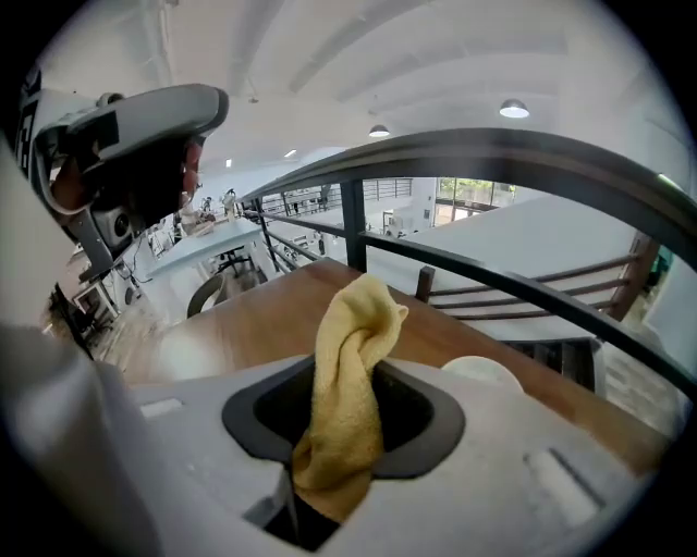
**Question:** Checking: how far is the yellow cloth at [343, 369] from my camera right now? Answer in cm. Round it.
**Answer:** 9

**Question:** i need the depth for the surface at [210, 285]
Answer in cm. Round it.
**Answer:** 72

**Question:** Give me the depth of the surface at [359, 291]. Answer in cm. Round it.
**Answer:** 10

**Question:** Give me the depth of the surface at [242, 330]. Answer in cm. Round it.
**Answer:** 27

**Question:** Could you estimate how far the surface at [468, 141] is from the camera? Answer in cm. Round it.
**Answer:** 16

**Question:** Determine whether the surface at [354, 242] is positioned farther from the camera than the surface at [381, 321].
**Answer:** yes

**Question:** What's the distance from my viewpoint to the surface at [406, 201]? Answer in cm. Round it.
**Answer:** 613

